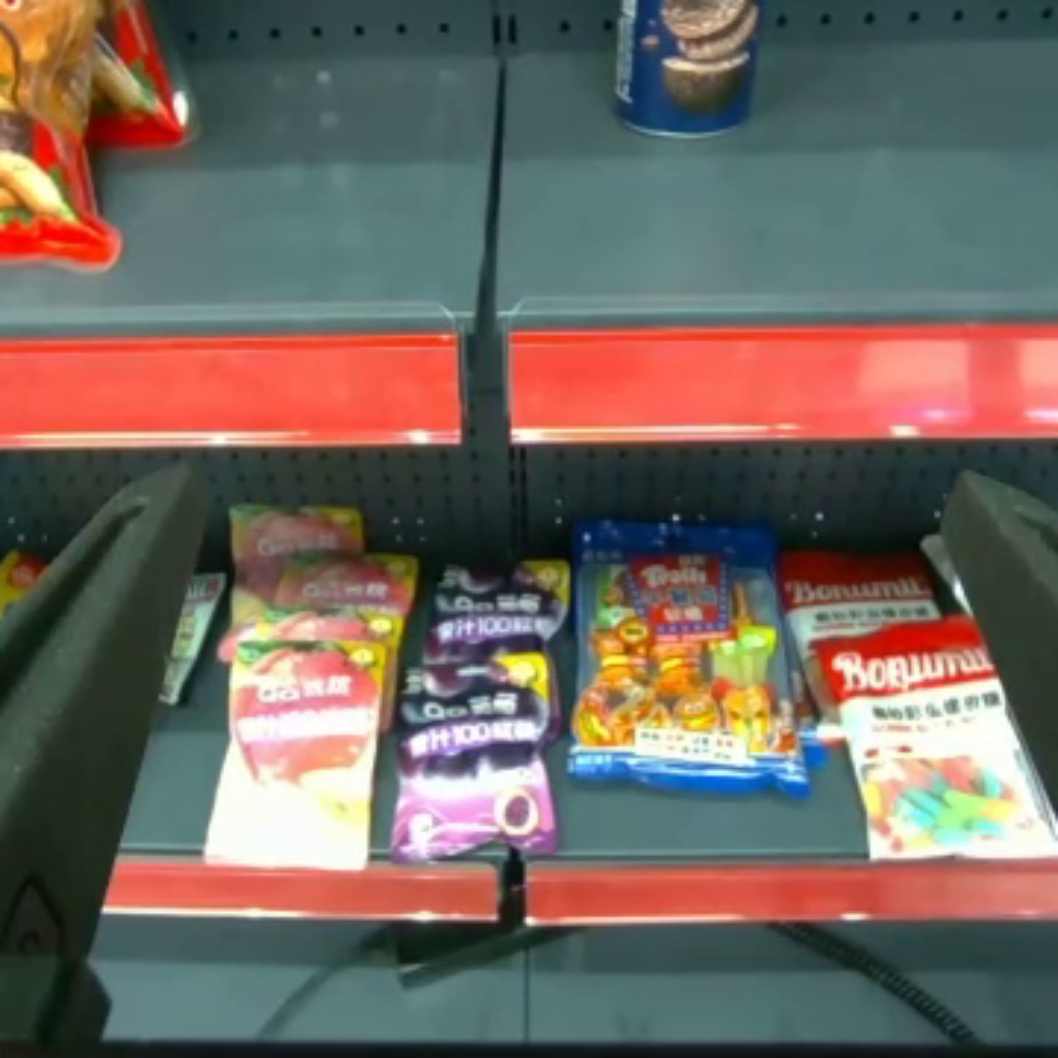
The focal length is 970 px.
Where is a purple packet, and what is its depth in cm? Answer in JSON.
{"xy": [471, 706], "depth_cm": 69.2}
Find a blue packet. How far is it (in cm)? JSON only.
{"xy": [689, 721], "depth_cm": 65.9}
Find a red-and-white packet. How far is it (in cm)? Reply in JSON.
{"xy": [956, 803], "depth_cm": 63.2}
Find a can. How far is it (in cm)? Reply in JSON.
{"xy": [700, 92], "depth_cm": 44.4}
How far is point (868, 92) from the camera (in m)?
0.493
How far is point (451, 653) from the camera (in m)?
0.730
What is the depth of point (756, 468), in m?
0.769
